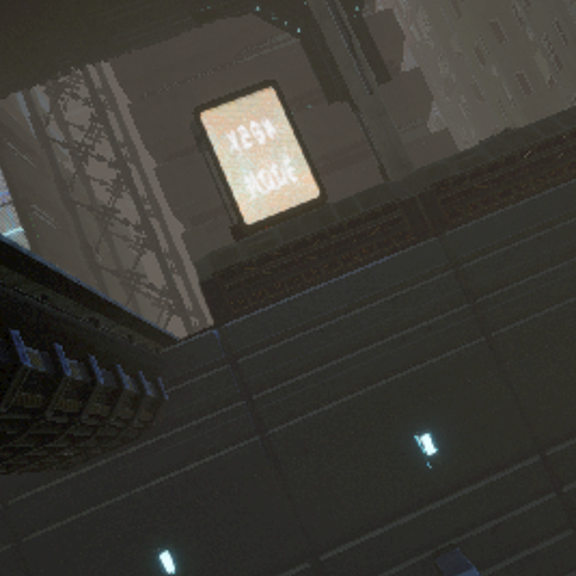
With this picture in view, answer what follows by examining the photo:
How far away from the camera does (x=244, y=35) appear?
31700mm

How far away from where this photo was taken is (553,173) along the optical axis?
1779 centimetres

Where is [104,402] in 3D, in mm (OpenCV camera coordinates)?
(-3274, 2159, 13405)

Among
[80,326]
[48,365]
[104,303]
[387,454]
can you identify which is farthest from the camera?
[387,454]

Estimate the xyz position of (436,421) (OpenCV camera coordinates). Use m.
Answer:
(3.68, 3.29, 16.35)

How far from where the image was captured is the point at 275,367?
16877mm

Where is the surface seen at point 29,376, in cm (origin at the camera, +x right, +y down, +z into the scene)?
(-360, 131, 1059)

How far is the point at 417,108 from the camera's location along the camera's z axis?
30.1 m

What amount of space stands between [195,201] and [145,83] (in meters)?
6.04

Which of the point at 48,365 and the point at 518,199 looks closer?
the point at 48,365

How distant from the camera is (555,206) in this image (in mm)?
17006

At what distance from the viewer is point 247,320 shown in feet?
56.5

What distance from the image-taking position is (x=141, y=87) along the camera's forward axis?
31.8m

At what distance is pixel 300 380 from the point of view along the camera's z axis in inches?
659

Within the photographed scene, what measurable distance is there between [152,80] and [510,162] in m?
18.6

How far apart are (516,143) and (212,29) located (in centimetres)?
1741

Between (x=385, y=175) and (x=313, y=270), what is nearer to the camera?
(x=313, y=270)

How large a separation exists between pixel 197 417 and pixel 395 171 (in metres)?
9.38

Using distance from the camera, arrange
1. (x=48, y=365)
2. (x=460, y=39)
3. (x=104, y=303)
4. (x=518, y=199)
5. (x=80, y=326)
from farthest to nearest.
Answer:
(x=460, y=39) → (x=518, y=199) → (x=104, y=303) → (x=80, y=326) → (x=48, y=365)

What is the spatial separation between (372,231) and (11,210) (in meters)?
17.6

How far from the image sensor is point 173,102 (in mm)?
30636

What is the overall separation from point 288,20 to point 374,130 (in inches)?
196

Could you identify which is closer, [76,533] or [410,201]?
[76,533]
